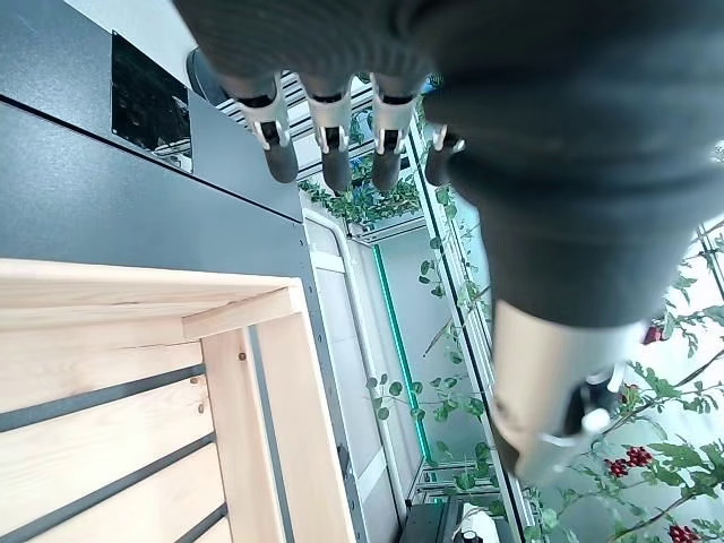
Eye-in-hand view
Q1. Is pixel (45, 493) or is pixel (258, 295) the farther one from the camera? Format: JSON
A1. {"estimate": "pixel (258, 295)"}

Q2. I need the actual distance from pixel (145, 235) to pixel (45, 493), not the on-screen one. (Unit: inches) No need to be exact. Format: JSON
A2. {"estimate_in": 10}

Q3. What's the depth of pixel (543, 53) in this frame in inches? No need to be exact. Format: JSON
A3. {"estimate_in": 2}

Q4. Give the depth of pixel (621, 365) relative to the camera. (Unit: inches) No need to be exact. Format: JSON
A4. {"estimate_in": 3}

